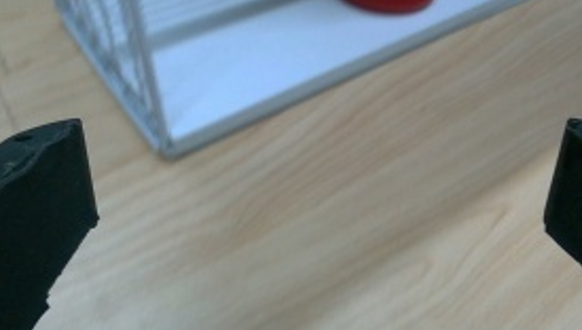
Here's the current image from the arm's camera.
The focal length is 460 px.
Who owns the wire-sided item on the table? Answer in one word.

Unknown

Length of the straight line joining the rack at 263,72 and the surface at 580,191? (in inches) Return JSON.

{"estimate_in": 7}

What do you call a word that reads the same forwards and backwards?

A palindrome

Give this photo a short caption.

Open gripper above a wooden surface

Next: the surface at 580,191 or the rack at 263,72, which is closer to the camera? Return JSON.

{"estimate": "surface at 580,191"}

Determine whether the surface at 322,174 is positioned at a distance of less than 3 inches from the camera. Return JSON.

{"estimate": false}

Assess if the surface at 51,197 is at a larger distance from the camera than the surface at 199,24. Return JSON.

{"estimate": false}

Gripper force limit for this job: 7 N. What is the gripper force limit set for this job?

7 N

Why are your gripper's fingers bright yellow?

They aren't yellow; they're black.

